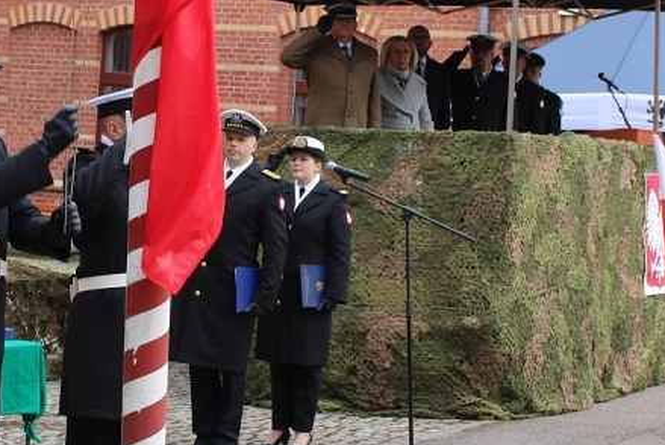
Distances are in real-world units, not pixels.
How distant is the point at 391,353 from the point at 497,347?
74 centimetres

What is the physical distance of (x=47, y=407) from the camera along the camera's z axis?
37.2ft

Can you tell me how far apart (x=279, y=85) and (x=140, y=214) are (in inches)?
705

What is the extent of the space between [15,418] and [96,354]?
4732mm

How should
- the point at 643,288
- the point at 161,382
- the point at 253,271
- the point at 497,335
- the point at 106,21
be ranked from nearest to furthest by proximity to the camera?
the point at 161,382 → the point at 253,271 → the point at 497,335 → the point at 643,288 → the point at 106,21

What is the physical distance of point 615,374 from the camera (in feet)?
43.9

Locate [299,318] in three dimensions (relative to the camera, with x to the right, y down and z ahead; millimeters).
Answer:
(-200, 574, 10006)

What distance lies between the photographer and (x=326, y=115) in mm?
12941

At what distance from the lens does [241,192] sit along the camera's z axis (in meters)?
9.78

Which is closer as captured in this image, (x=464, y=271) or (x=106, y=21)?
(x=464, y=271)

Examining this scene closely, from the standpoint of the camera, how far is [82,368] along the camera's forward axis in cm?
668

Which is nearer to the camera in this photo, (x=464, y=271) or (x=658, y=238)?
(x=464, y=271)

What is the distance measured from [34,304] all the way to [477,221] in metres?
3.32

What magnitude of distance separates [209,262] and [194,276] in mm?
116

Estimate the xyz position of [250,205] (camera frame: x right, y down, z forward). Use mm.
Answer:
(-476, -101, 9732)

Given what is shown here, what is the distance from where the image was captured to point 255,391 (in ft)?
39.9

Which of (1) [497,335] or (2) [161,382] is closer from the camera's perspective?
(2) [161,382]

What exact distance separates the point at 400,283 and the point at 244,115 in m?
2.55

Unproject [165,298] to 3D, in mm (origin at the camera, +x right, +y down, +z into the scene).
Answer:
(-567, 260, 5692)

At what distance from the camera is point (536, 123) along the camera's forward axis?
48.0 feet

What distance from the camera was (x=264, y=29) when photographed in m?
23.4

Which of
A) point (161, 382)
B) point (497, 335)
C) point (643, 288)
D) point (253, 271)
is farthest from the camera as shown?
point (643, 288)

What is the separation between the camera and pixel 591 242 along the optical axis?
12816 mm
